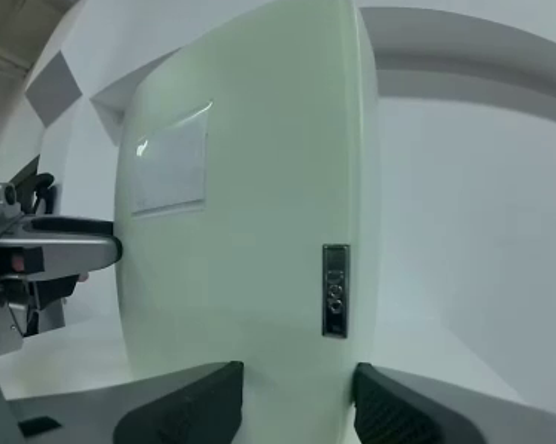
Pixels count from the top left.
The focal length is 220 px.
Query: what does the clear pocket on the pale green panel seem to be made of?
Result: clear plastic
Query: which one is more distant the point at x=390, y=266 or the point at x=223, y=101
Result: the point at x=390, y=266
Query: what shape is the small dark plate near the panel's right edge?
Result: it's a narrow upright rectangle.
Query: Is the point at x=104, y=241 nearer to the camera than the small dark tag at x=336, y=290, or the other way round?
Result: the small dark tag at x=336, y=290
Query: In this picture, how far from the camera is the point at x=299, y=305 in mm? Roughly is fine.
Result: 83 mm
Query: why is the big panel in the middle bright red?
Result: it isn't red, it's a pale green.
